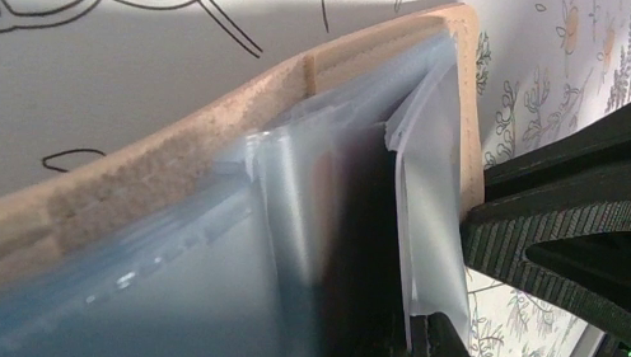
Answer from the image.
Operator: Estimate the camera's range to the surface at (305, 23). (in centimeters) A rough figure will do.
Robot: ~9cm.
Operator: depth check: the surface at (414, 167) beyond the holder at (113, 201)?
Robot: Yes.
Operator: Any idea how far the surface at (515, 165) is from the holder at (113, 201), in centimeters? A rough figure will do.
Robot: ~10cm.
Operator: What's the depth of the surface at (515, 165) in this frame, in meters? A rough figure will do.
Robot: ~0.13m.
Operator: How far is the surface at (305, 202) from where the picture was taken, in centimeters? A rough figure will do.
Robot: ~8cm.
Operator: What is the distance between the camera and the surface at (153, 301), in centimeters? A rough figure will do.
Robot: ~7cm.
